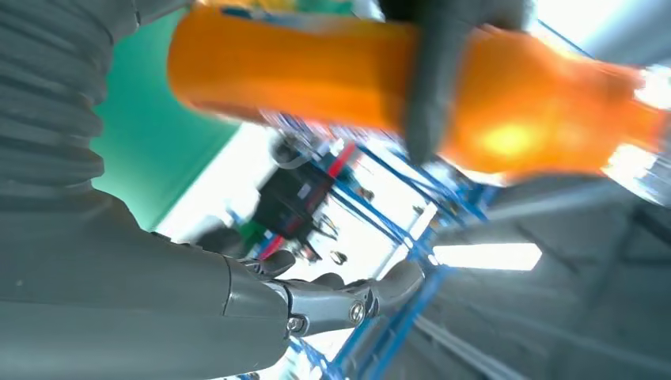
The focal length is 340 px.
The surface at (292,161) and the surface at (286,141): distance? 0.08 metres
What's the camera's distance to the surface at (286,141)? 1.22 metres
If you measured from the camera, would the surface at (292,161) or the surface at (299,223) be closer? The surface at (292,161)
